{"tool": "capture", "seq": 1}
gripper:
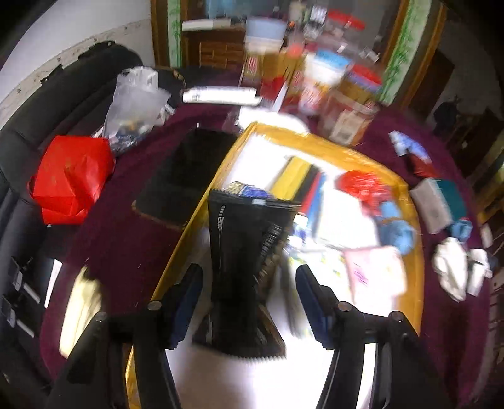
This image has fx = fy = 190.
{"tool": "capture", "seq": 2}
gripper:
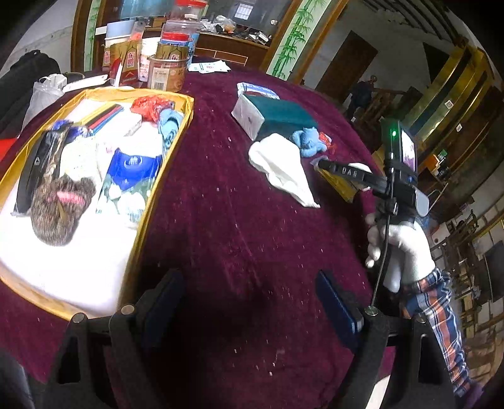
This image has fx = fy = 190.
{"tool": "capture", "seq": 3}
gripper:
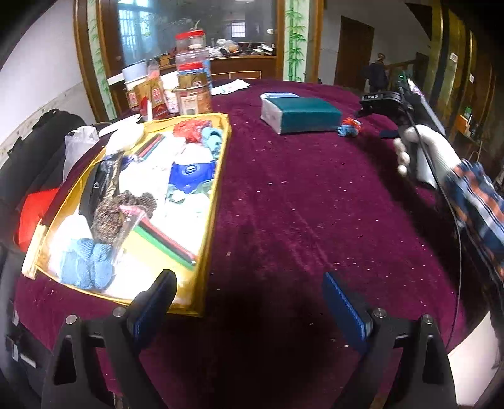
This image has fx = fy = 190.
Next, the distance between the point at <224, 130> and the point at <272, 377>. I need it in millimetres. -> 301
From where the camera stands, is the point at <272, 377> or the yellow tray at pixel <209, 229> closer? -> point at <272, 377>
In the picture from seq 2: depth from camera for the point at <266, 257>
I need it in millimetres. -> 201
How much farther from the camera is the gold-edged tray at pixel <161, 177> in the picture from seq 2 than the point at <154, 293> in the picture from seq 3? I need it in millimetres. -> 85
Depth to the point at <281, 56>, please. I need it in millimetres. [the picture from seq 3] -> 923
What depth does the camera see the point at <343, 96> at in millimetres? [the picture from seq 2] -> 3792
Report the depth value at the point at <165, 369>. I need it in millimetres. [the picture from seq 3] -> 113
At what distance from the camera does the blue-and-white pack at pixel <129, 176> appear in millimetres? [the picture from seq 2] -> 152
